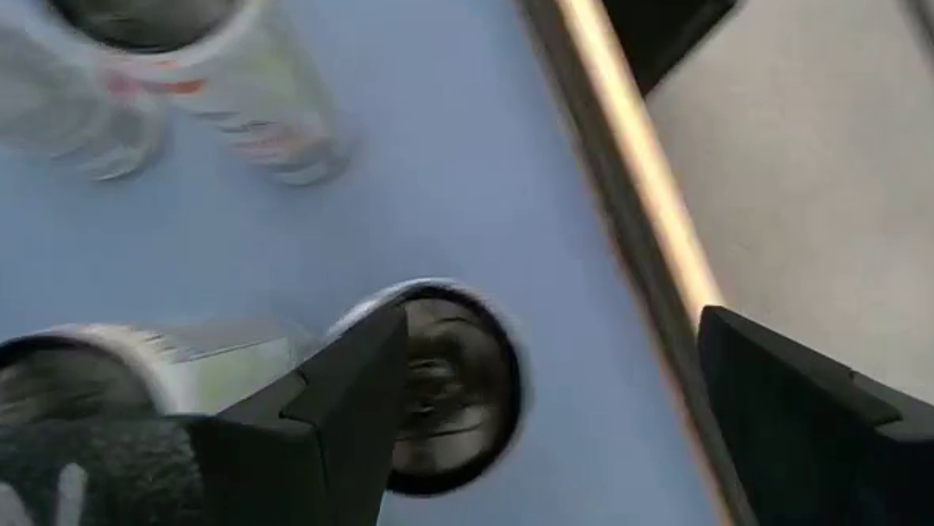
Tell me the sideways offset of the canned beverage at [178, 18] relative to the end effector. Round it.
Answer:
10 cm to the left
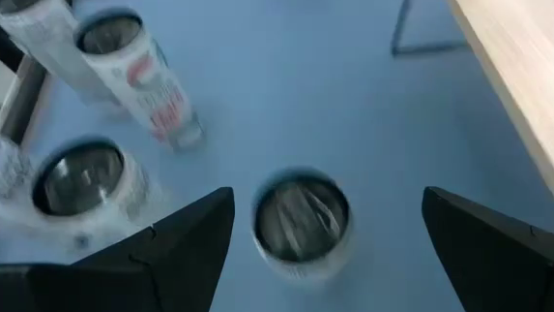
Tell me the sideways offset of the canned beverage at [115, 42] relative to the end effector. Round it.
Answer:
17 cm to the left
